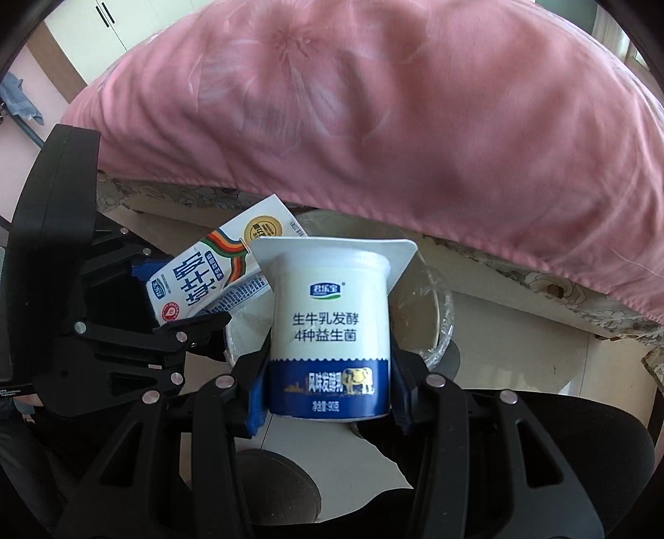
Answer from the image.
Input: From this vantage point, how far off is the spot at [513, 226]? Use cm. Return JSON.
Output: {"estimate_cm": 12.9}
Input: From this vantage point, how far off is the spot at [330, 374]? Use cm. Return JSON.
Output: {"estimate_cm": 7.8}
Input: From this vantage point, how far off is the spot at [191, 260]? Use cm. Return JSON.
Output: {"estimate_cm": 15.6}
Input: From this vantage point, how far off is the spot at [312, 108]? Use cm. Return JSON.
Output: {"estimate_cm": 12.0}
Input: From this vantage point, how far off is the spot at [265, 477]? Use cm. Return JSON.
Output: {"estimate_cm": 34.4}
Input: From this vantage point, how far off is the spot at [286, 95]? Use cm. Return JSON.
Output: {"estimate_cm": 11.7}
